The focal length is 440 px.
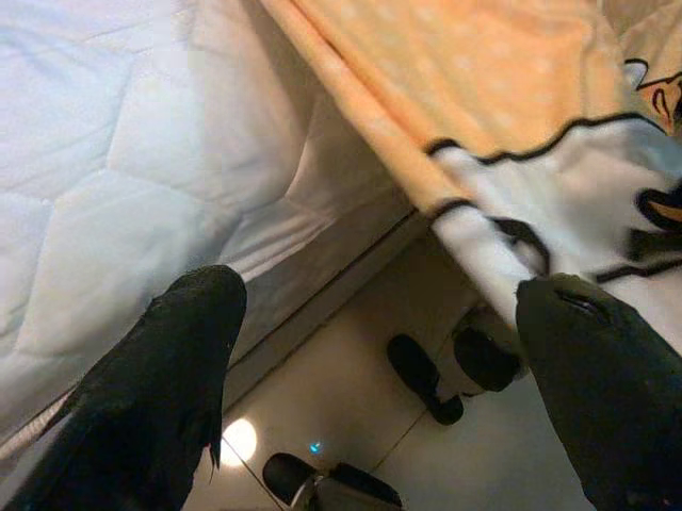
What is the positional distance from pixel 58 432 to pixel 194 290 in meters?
0.034

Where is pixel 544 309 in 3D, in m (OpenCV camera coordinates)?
(0.040, 0.009, 0.088)

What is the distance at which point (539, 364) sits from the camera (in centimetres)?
9.0

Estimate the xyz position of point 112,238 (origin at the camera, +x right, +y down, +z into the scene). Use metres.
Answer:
(-0.133, -0.014, 0.246)

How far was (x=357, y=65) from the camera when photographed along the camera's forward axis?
0.192m

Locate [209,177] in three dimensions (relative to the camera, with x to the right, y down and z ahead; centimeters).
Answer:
(-8.5, -5.3, 27.0)

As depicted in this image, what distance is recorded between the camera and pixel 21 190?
23.4cm

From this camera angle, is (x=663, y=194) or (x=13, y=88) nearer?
(x=663, y=194)

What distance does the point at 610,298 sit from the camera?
79 millimetres

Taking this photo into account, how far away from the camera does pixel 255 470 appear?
72.5cm

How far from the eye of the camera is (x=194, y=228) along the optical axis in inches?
10.56

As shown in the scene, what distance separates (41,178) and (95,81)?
68mm

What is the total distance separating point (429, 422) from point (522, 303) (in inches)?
30.74

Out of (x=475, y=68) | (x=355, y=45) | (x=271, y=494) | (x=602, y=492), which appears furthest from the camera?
(x=271, y=494)

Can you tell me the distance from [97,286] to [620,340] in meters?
0.253

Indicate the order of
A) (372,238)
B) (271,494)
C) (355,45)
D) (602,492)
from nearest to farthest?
(602,492) < (355,45) < (372,238) < (271,494)

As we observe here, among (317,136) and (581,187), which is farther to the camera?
(317,136)

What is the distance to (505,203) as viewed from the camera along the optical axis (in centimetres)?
17.0

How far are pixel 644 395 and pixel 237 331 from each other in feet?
0.247

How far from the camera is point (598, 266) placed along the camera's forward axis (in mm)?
180

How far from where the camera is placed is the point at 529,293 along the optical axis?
9.4 cm

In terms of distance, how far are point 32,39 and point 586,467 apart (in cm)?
34.3

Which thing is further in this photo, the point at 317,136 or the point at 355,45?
the point at 317,136
